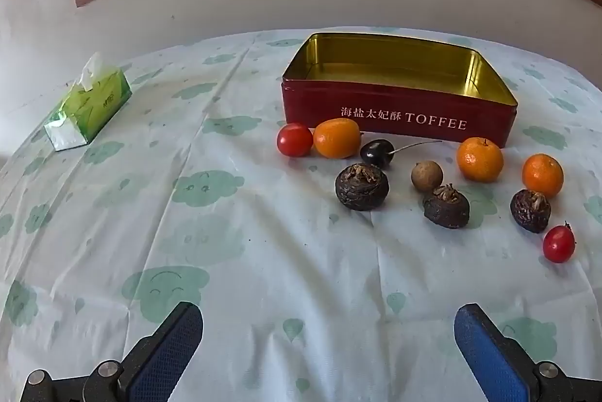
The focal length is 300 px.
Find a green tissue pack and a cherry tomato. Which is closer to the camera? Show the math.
Green tissue pack: at (95, 97), depth ≈ 30.8 cm
Cherry tomato: at (295, 139), depth ≈ 24.3 cm
Compare the depths: 24.3 < 30.8
Answer: cherry tomato
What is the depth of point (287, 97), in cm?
26.7
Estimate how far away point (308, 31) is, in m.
0.515
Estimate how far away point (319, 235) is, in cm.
20.4
